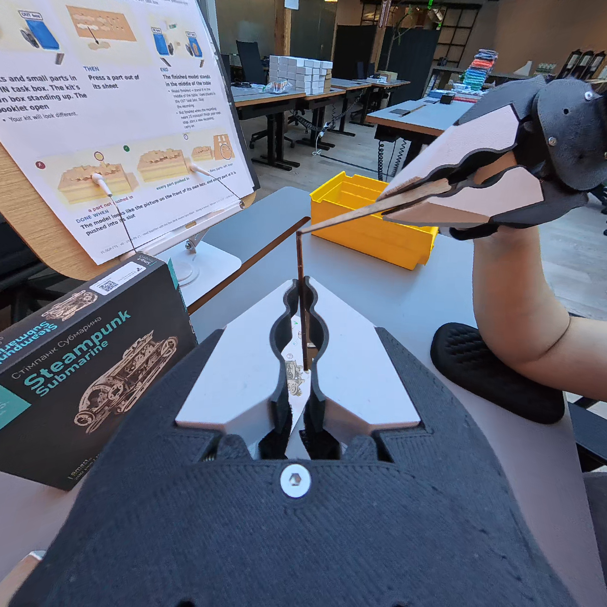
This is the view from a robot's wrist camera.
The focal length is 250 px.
Quick one: depth of point (499, 211)?

Point (499, 211) has a depth from the camera of 158 millimetres.

What is the depth value of point (103, 5)?

Point (103, 5) is at a depth of 263 millimetres.

Between point (565, 69) and point (80, 220), what's closest to the camera?

Of point (565, 69) and point (80, 220), nearest the camera position is point (80, 220).

Out of point (96, 521) and point (68, 208), which is closer in?

Between point (96, 521) and point (68, 208), the one more in the foreground is point (96, 521).

Let me know the depth of point (252, 318).

The camera is separated from point (252, 318) by 101 millimetres.

Please compute the straight-line distance between point (103, 5) and point (565, 69).

The vector from point (103, 5) to point (565, 69) has a length of 8001 millimetres.

